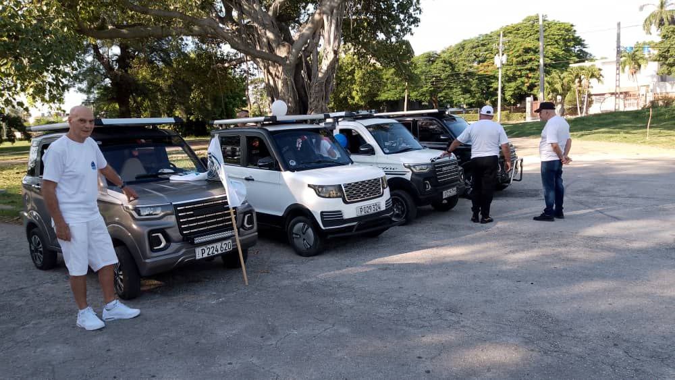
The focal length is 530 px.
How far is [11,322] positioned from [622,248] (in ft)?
24.1

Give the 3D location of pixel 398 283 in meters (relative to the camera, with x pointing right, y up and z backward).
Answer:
(0.70, -1.06, -6.00)

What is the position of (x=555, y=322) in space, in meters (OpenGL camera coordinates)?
(1.94, -1.18, -4.68)

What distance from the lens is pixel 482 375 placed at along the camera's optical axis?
3.78 meters

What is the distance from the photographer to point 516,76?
206 ft

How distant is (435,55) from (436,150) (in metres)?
64.0

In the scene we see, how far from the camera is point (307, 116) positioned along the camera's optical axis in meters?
8.73

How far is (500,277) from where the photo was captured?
604cm

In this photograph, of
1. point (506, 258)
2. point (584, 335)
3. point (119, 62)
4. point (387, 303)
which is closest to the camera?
point (584, 335)

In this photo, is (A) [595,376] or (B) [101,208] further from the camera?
(B) [101,208]

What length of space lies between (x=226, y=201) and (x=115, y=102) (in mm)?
29439

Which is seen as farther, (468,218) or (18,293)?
(468,218)

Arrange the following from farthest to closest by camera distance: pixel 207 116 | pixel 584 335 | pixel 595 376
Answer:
pixel 207 116, pixel 584 335, pixel 595 376

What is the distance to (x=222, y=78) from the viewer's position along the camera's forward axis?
2480 centimetres

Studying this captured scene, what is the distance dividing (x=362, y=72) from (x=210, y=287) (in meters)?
25.3

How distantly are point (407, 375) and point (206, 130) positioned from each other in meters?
61.8

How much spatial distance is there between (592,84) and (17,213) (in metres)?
67.0

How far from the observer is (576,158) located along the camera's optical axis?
1838cm

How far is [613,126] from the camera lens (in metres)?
33.5

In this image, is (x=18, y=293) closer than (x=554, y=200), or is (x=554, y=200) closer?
(x=18, y=293)

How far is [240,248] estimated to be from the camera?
6234 millimetres

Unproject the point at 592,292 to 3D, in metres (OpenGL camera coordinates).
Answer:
(2.62, -1.05, -5.41)

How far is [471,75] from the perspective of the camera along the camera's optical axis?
6656 cm
